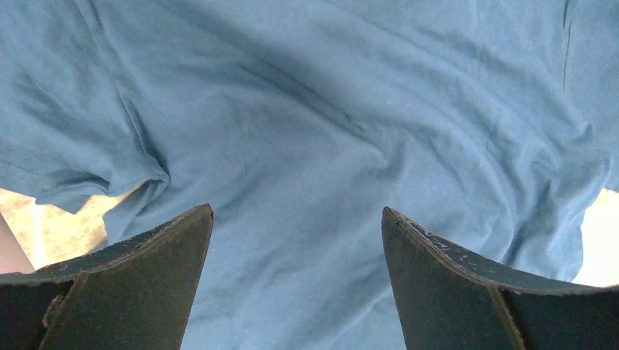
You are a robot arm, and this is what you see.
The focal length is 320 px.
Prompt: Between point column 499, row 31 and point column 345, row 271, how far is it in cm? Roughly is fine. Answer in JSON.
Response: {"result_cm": 25}

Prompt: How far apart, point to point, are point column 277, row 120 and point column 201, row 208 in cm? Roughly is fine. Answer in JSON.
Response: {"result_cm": 13}

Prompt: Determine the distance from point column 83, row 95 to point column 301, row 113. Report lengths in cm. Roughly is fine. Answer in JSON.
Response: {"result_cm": 16}

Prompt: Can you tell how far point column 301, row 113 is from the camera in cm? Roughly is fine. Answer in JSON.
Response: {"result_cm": 25}

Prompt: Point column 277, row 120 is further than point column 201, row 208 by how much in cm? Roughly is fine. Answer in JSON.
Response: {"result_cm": 12}

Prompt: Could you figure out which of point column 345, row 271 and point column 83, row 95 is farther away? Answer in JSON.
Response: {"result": "point column 345, row 271"}

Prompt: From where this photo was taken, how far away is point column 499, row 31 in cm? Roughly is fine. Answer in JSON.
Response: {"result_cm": 28}

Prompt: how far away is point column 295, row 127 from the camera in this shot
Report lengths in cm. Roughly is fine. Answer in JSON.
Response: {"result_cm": 26}

